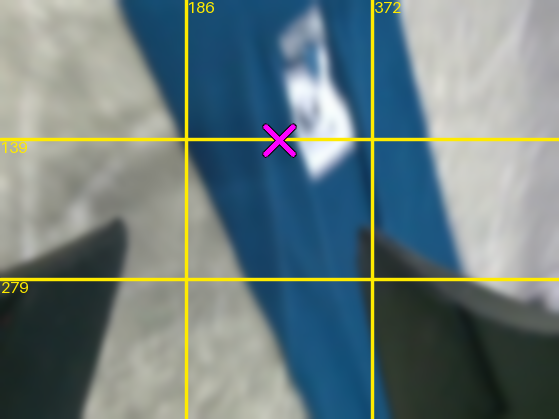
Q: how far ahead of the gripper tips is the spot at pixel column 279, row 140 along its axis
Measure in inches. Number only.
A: 5.6
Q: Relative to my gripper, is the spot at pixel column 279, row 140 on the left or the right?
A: right
